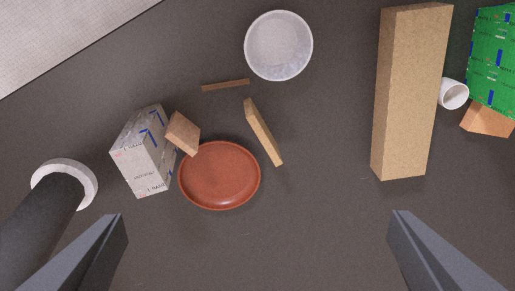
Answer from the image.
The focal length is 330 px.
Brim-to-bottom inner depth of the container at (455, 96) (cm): 3 cm
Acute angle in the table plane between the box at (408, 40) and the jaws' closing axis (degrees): 84°
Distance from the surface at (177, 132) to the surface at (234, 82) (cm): 11 cm
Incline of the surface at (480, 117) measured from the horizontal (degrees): 1°
